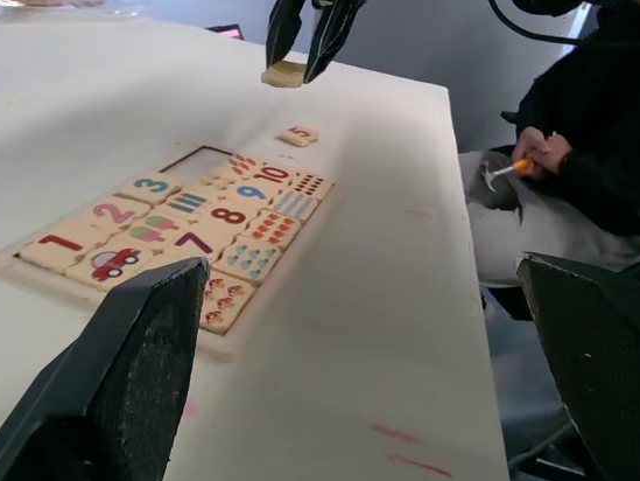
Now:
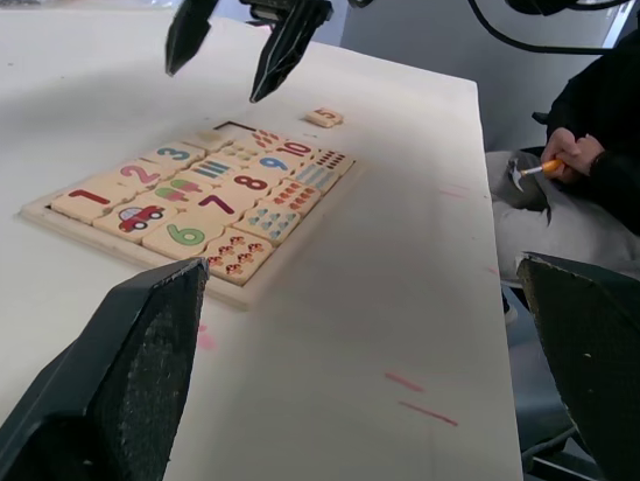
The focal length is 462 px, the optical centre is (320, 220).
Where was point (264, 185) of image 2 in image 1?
[242, 217]
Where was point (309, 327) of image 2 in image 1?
[295, 376]
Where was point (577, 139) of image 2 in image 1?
[546, 137]
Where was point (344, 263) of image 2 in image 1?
[327, 300]
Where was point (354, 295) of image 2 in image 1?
[339, 336]
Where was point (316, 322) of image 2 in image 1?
[302, 370]
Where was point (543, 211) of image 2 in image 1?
[515, 210]
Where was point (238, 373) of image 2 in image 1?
[225, 435]
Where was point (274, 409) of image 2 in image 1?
[264, 473]
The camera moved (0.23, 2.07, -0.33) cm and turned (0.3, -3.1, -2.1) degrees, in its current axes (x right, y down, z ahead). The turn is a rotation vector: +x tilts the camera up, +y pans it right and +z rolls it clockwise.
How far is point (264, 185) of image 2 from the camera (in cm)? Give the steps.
Match in image 1: (242, 217)
Lens distortion: small
Without the rotation = (242, 217) rotated by (-0.3, 3.1, 2.1) degrees = (268, 217)
Disparity in y = 217 - 185 = 32 px
Pixels from centre = 217 - 220 = -3 px
Depth = (focal length * move down - pixels from centre * move ahead) / disparity = (462 * 2.07 - (-3) * (-0.33)) / 32 = (956.34 - 0.99) / 32 = 955.35 / 32 = 29.9 cm
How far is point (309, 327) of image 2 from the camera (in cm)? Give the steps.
Match in image 1: (295, 376)
Lens distortion: small
Without the rotation = (295, 376) rotated by (-0.3, 3.1, 2.1) degrees = (314, 378)
Disparity in y = 378 - 327 = 51 px
Pixels from centre = 378 - 220 = 158 px
Depth = (focal length * move down - pixels from centre * move ahead) / disparity = (462 * 2.07 - 158 * (-0.33)) / 51 = (956.34 - (-52.14)) / 51 = 1008.48 / 51 = 19.8 cm
